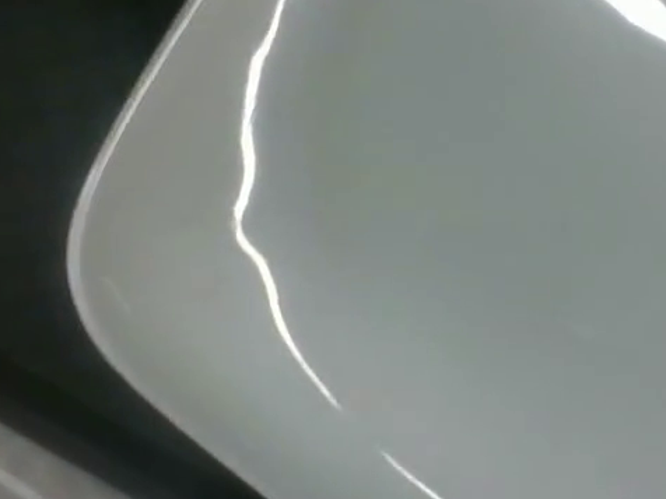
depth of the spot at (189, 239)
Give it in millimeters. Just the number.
297
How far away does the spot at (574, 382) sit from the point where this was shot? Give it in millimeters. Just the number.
293
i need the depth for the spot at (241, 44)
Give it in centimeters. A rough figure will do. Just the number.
30
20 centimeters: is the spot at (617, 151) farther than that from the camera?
yes
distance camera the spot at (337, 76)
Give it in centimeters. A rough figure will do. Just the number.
30
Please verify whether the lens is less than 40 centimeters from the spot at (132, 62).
yes
